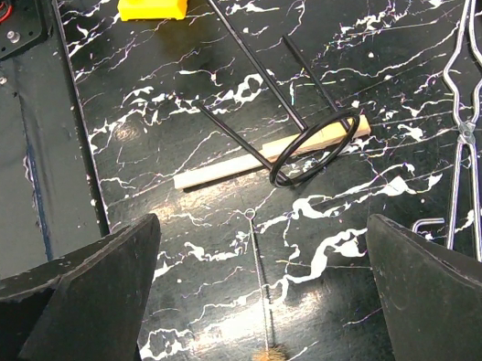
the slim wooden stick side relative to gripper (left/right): Right.
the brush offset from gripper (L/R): Right 0.4 cm.
